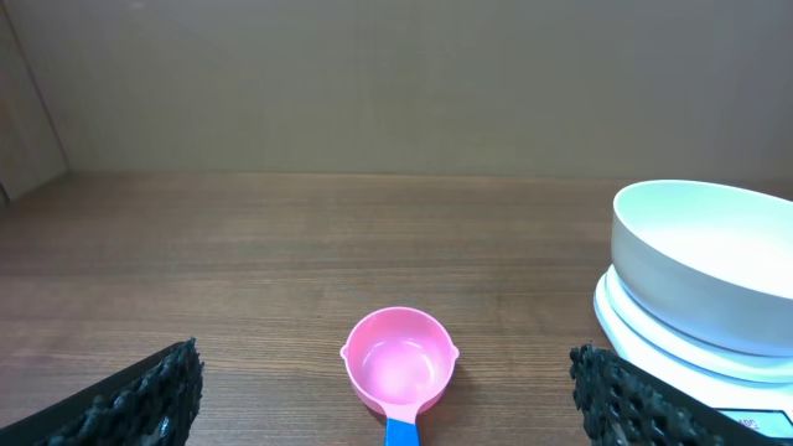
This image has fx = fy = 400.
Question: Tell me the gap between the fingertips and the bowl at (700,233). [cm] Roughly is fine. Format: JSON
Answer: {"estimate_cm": 38}

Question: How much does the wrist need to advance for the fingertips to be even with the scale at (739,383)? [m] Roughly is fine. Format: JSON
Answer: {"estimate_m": 0.12}

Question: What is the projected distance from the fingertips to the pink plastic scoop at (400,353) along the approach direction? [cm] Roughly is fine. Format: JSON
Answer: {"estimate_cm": 16}

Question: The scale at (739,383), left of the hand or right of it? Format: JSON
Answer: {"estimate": "right"}

